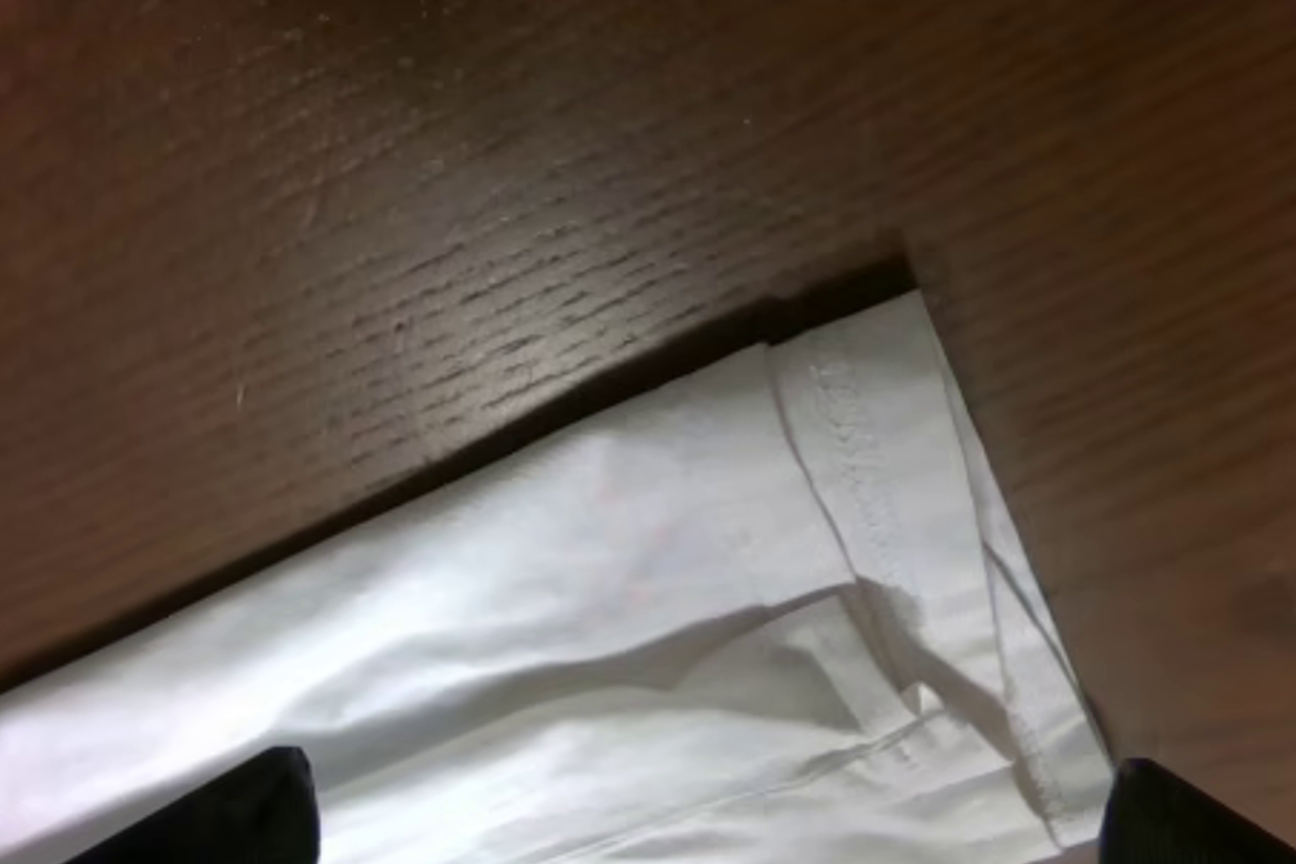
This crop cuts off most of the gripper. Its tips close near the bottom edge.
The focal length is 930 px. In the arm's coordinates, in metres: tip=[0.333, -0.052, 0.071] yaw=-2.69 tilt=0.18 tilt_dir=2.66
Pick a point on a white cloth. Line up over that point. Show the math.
White cloth: at (665, 682)
Where the gripper would land: (661, 435)
Gap right in the picture ~ 0.000 m
Gap up in the picture ~ -0.064 m
Picture right, in the arm's axes = (cos(yaw), sin(yaw)) = (cos(-2.69), sin(-2.69)) = (-0.900, -0.436)
Picture up, in the arm's axes = (-sin(yaw), cos(yaw)) = (0.436, -0.900)
Move = gap right * picture right + gap up * picture up = 0.000 * (-0.900, -0.436) + (-0.064) * (0.436, -0.900) = (-0.028, 0.058) m
Goal = tip + move = (0.333, -0.052) + (-0.028, 0.058) = (0.305, 0.006) m
Length of the move = sqrt((-0.028)**2 + 0.058**2) = 0.064 m
Lined up before the move (within 0.02 m)? 0.064 >= 0.02, so no
